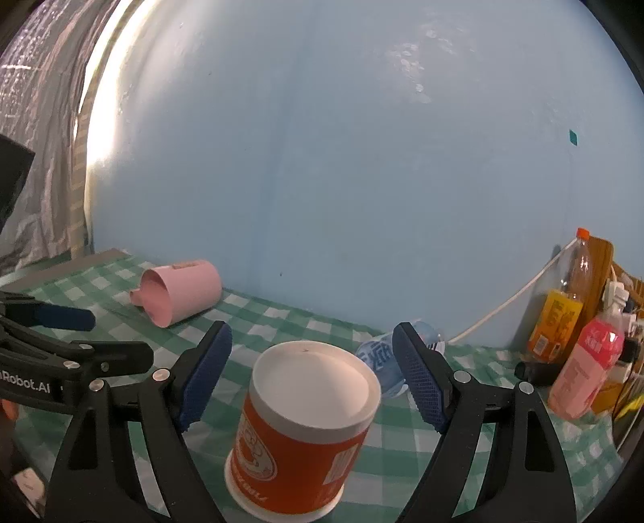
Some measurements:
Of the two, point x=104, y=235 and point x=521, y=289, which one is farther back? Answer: point x=104, y=235
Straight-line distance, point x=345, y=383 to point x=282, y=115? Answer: roughly 38.4 cm
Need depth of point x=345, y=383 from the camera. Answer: roughly 10.3 cm
